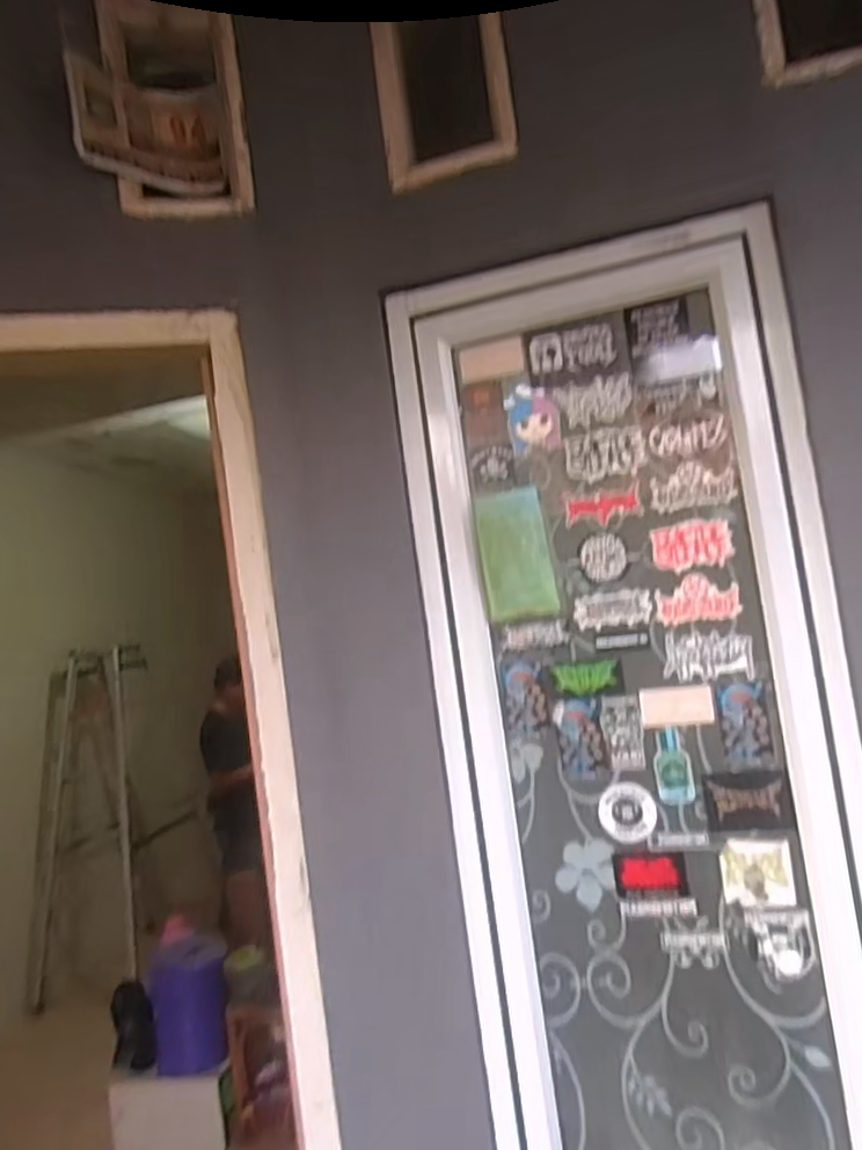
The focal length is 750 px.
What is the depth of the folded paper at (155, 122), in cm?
104.7
